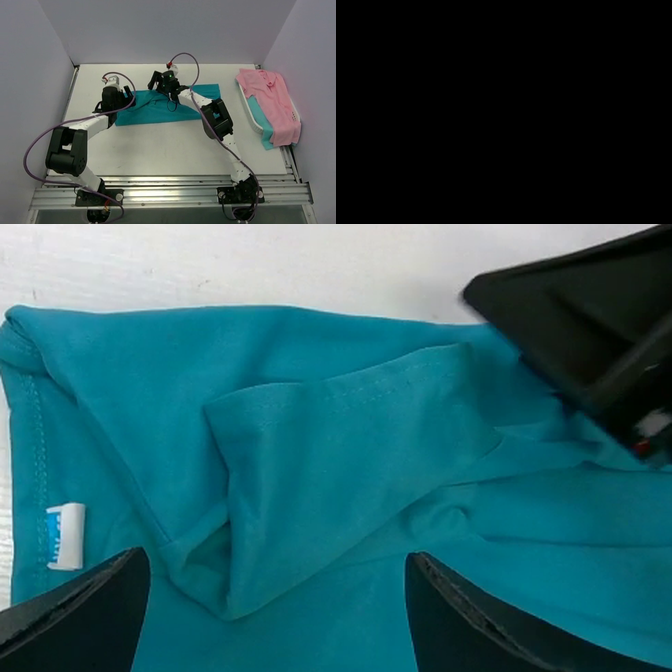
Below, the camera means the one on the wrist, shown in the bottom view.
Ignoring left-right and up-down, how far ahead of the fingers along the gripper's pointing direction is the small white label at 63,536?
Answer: 0.041 m
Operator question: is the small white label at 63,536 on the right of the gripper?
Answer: No
